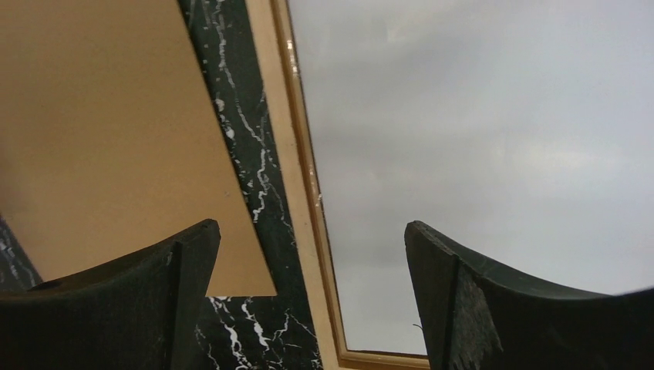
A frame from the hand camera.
Quick one: how much further out is the point at 27,120 than the point at 396,48?
105 millimetres
Tell me the distance from the viewpoint to the point at 488,317.
74 millimetres
What's the depth to the point at 112,186?
305 millimetres
how about the point at 380,171, is it farther than 100 millimetres from the camera
(yes/no)
yes
From where this photo was taken, how far away is the point at 602,109?
182 millimetres
